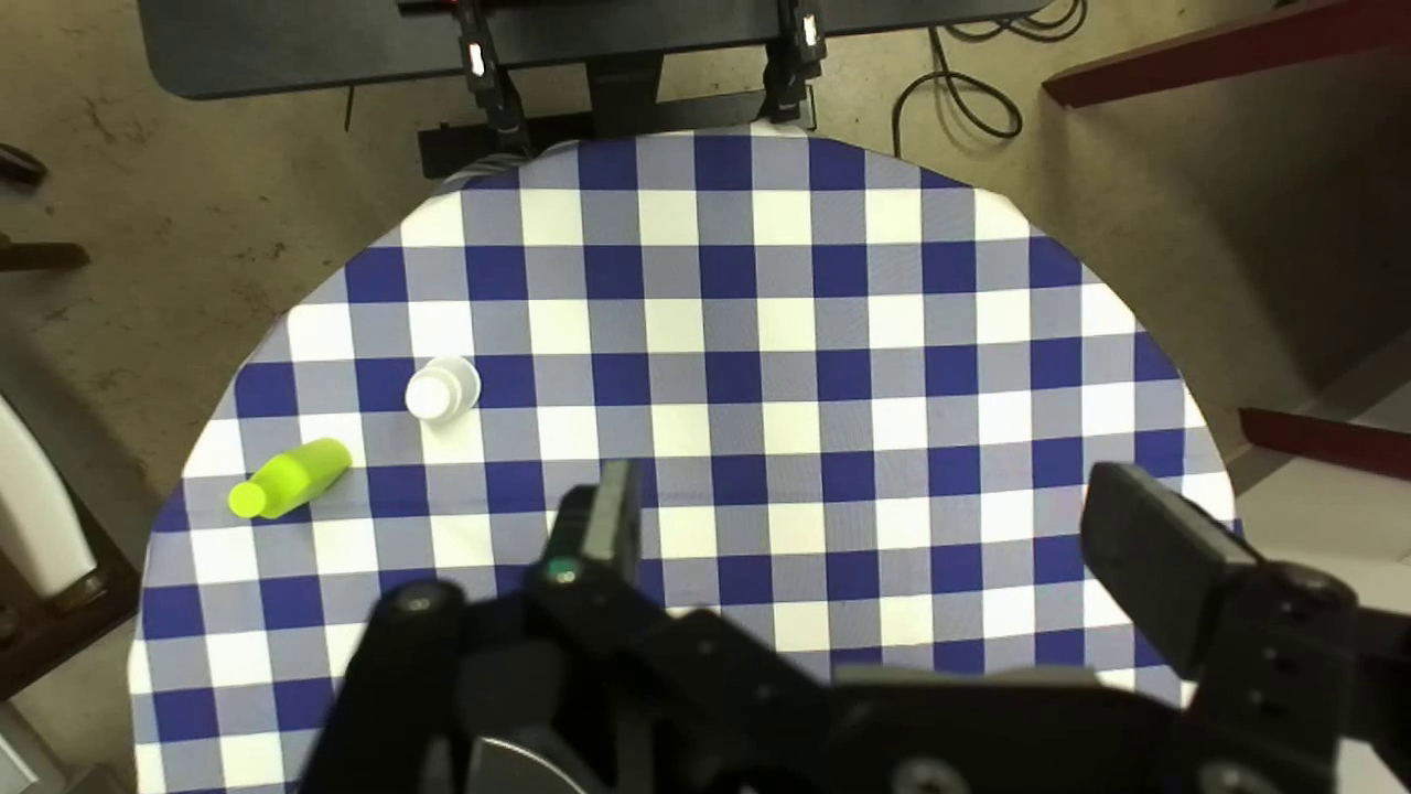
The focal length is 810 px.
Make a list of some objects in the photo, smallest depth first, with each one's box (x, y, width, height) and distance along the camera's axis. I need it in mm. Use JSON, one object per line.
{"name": "lime green bottle", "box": [228, 438, 123, 81], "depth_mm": 512}
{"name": "white bottle", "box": [405, 356, 77, 66], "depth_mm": 538}
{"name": "checkered tablecloth", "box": [129, 126, 1105, 668], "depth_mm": 641}

